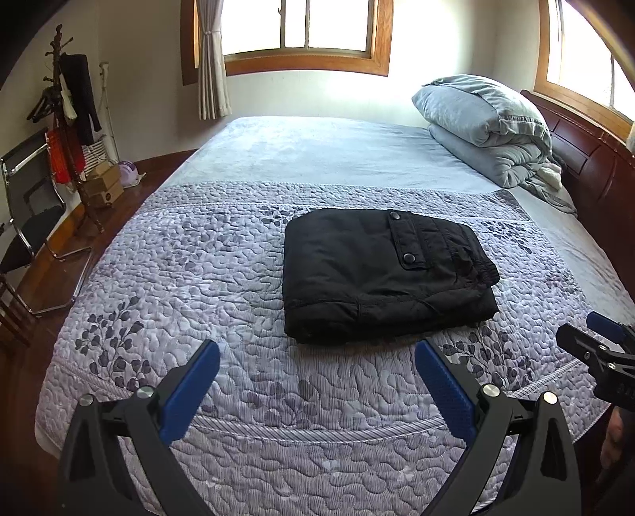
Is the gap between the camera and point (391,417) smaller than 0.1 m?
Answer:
Nope
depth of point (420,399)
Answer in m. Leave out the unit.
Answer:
0.281
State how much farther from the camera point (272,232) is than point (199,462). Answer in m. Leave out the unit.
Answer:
0.331
